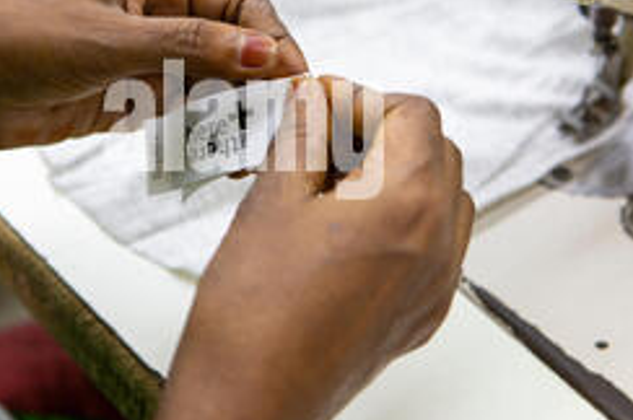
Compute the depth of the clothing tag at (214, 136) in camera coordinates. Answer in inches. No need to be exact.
23 inches
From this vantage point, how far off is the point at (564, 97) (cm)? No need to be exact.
73 centimeters
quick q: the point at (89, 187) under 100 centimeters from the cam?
yes
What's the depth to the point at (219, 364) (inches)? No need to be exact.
20 inches
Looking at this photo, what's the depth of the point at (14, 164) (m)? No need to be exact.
0.72 meters
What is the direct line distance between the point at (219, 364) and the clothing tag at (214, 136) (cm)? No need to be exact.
12 centimeters
